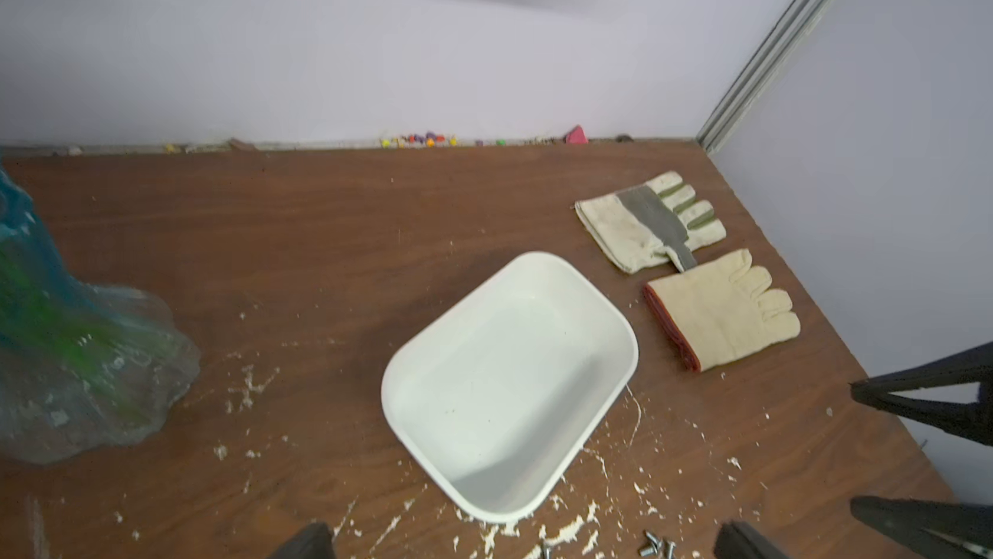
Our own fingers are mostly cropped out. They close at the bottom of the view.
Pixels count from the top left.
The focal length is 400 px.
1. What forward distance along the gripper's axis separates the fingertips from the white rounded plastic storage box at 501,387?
273mm
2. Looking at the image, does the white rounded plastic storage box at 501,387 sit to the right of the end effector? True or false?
false
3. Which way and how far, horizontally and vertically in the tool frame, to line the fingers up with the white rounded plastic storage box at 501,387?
left 19mm, down 157mm
